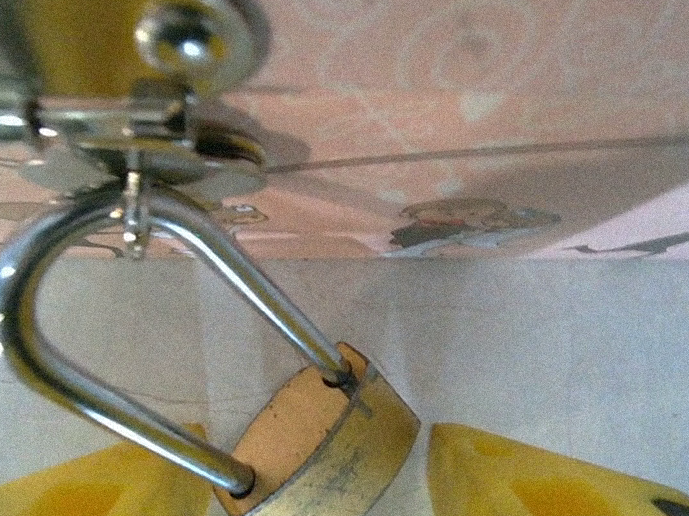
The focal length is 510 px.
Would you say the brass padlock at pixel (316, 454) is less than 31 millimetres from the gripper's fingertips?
Yes.
